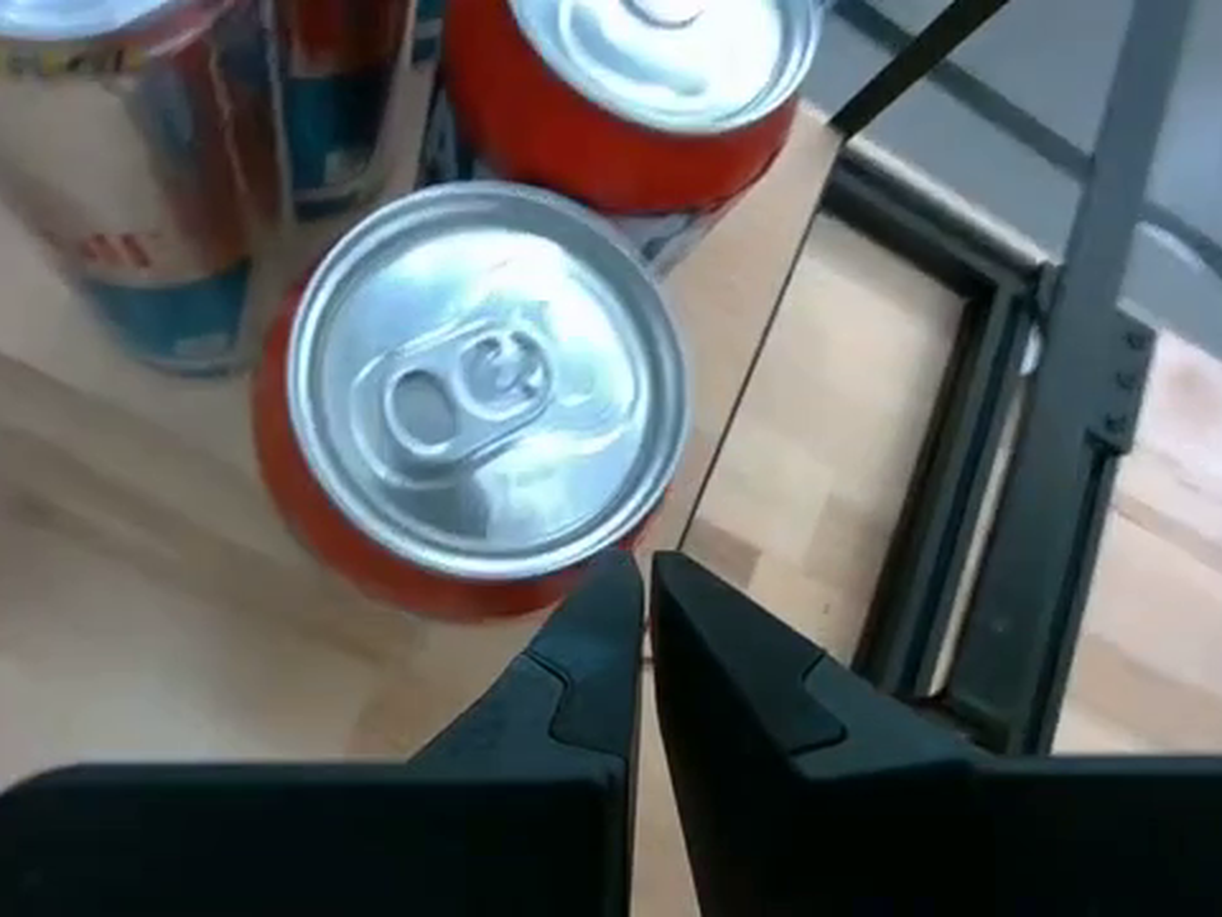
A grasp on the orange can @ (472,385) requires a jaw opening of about 5cm.
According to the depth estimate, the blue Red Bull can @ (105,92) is 10cm from the camera.
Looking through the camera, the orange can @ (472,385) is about 11cm away.
